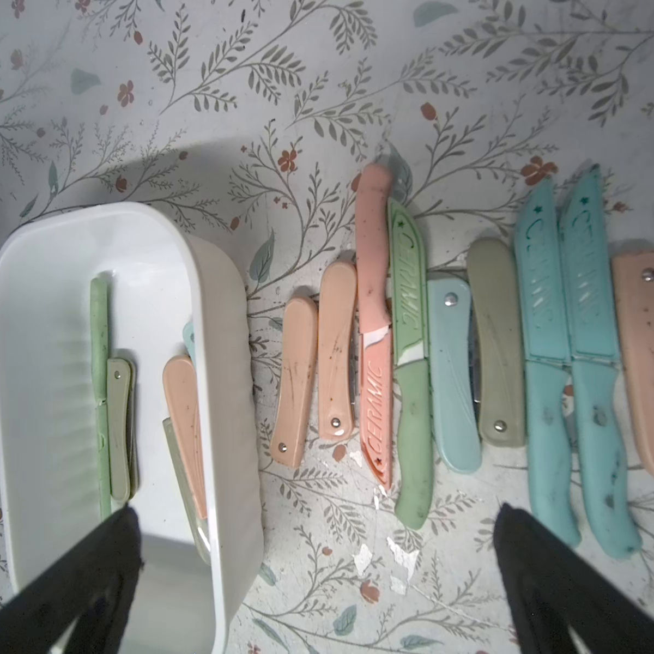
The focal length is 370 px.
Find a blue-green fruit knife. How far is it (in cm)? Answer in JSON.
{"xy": [582, 223], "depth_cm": 17.3}
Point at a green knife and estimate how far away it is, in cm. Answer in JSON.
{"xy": [407, 248], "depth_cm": 20.1}
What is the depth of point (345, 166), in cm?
21.7
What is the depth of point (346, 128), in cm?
21.5
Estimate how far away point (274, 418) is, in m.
0.237
